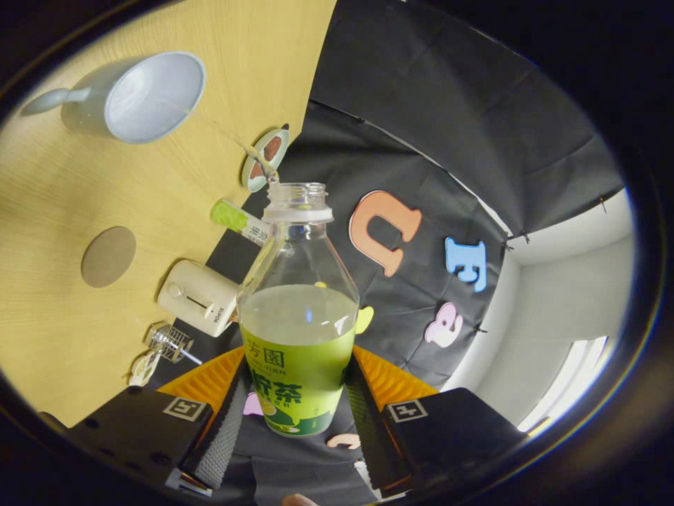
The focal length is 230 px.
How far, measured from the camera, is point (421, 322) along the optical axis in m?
0.891

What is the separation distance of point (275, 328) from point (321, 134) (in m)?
0.870

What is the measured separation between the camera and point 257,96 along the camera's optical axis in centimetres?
35.6

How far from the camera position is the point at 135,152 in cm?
17.9

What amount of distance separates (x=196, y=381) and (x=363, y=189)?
816 mm

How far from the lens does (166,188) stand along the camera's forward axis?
1.021 feet

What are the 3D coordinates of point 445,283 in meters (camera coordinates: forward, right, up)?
(0.941, 0.502, -0.154)

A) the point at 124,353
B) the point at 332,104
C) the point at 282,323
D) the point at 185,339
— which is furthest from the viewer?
the point at 332,104

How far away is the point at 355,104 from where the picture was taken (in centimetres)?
72.4

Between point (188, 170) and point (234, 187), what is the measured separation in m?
0.293

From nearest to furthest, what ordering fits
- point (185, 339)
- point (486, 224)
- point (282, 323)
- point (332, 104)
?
point (282, 323)
point (185, 339)
point (332, 104)
point (486, 224)

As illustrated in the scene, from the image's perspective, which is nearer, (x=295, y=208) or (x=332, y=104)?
(x=295, y=208)

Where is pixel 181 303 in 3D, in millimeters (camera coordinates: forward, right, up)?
(467, -394, -152)

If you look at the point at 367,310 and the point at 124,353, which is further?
the point at 367,310

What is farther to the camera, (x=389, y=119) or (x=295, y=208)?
(x=389, y=119)

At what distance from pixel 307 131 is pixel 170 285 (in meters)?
0.765

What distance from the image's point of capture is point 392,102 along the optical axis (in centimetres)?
65.5

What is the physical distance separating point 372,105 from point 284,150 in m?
0.436

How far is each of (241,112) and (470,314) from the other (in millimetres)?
1332

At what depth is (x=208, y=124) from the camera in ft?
0.964

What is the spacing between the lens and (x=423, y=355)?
89.7 cm

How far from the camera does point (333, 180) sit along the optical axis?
76.3 cm

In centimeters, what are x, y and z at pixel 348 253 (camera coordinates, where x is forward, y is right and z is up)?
(78.9, 4.1, -0.1)
